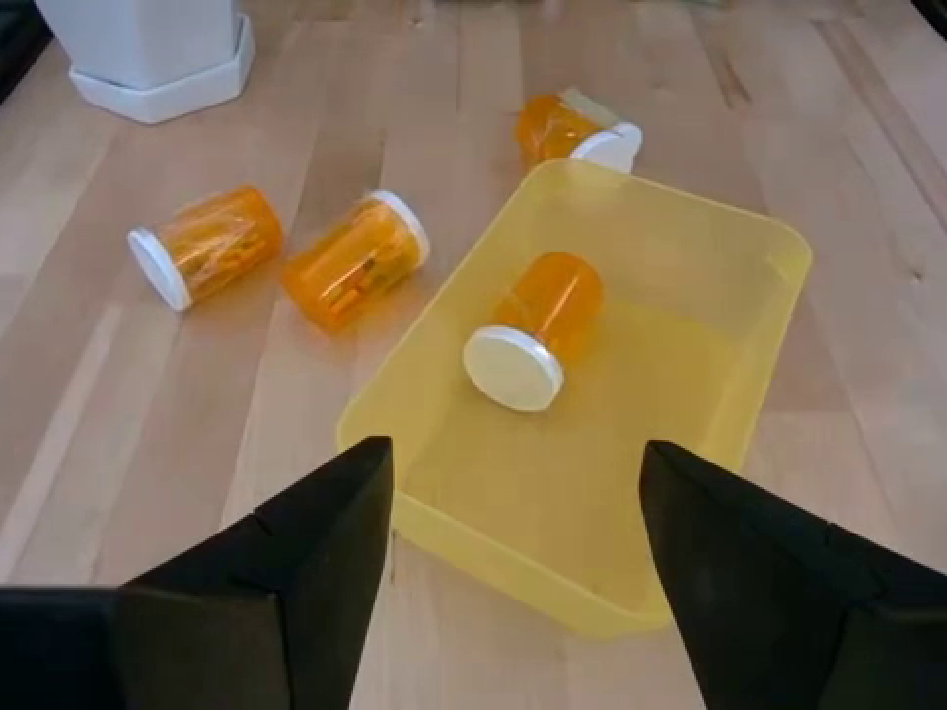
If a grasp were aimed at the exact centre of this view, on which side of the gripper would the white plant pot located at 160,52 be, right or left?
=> left
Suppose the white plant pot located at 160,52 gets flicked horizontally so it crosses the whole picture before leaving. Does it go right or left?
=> right
